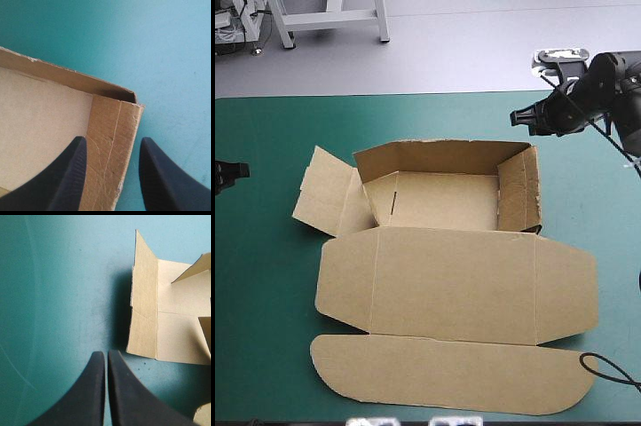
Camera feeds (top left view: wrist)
Give me the direct distance from the surface at (0, 81) to the teal-green cover located at (189, 66). Measure in mm. Just the number.
295
How far off is the surface at (2, 175) from the surface at (182, 102), in mm? Just the number.
291
Compute the depth of the surface at (2, 175) in camera coordinates. Measure in mm. Just the number.
341
At what distance from the camera does the surface at (150, 95) appear, in mm? Just the number.
321
Find the depth of the teal-green cover located at (189, 66). Measure in mm. Just the number.
313
